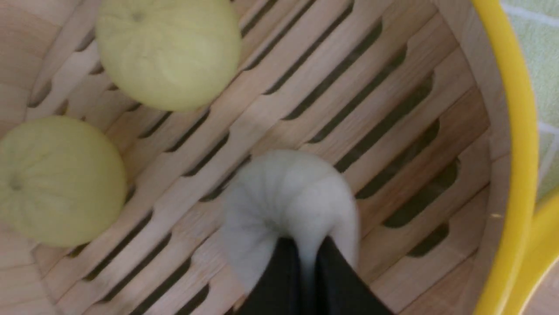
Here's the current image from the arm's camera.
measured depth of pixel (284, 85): 164 millimeters
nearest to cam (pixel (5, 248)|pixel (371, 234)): pixel (371, 234)
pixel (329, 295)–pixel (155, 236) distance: 116 millimeters
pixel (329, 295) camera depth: 83 millimeters
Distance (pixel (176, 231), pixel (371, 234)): 84 millimeters
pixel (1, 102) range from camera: 180 millimeters
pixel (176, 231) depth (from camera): 174 millimeters
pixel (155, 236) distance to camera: 177 millimeters
